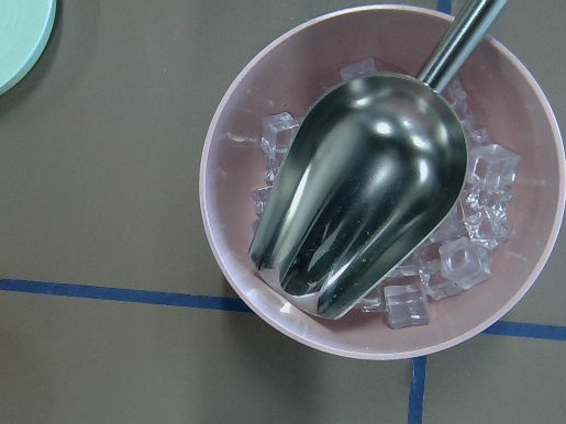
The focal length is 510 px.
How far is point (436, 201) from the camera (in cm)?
28.7
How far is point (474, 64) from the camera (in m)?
0.306
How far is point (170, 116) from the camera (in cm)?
41.0
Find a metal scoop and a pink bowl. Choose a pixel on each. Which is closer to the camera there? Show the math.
Metal scoop: pixel (370, 176), depth ~ 29.6 cm
Pink bowl: pixel (290, 74), depth ~ 32.8 cm
Depths: 29.6 < 32.8
Closer: metal scoop
